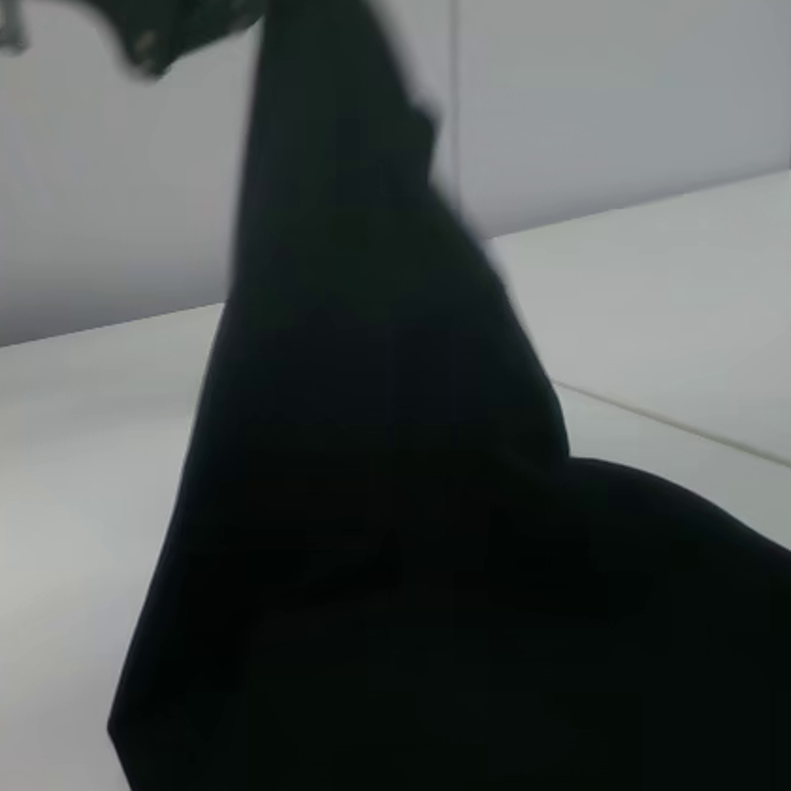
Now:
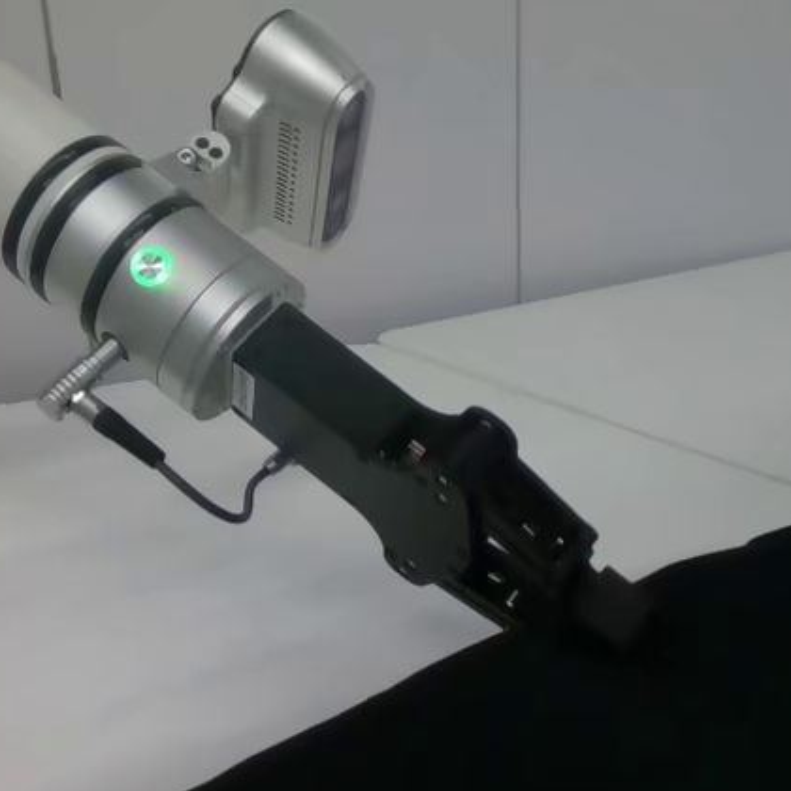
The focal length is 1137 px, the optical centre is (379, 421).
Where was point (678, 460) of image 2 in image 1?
[625, 422]
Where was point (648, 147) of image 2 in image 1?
[595, 71]
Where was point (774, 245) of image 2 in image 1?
[729, 174]
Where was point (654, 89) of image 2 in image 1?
[600, 7]
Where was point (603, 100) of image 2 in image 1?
[545, 20]
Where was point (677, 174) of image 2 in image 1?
[625, 99]
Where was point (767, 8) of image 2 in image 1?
out of view
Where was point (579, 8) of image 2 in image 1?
out of view
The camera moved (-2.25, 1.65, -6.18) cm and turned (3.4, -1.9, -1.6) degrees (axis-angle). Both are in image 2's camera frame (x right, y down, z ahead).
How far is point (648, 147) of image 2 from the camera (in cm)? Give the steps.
Same point in image 1: (595, 71)
Lens distortion: small
Without the rotation = (595, 71) rotated by (-3.4, 1.9, 1.6) degrees = (639, 148)
Shift in x = 639 - 648 = -9 px, too small to triangulate
Depth ~ 108.8 cm
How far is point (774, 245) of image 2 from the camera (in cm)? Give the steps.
Same point in image 1: (729, 174)
Lens distortion: small
Without the rotation = (729, 174) rotated by (-3.4, 1.9, 1.6) degrees = (773, 252)
Shift in y = 252 - 245 = 7 px, too small to triangulate
Depth ~ 120.6 cm
